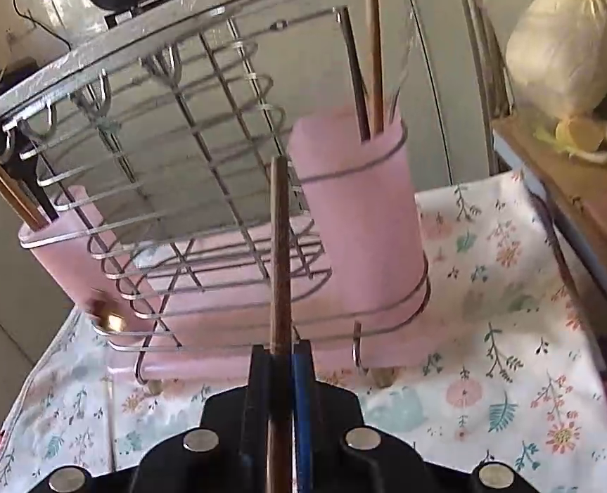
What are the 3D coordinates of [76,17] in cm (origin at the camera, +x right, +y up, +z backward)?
(-83.4, 85.8, -128.6)

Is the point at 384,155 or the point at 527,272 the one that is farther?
the point at 527,272

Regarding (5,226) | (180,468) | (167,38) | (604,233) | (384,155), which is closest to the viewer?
(180,468)

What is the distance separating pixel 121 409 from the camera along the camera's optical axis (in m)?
0.325

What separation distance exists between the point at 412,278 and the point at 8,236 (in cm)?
116.2

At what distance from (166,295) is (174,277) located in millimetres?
18

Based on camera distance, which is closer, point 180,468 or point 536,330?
point 180,468

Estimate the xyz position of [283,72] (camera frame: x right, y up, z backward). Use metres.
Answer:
(-0.041, 0.389, -0.912)

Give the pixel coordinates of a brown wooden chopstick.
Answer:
(278, 259)

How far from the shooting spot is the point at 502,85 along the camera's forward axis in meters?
0.470

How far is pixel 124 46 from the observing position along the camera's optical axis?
2.822 feet

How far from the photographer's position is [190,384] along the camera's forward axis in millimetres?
326

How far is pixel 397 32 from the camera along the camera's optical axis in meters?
0.849

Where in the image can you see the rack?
[200, 174]

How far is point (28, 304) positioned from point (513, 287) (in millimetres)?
1191

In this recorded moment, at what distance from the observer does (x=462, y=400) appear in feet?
0.809

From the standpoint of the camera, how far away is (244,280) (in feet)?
1.123

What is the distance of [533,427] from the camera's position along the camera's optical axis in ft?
0.689

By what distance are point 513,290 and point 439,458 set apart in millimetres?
135
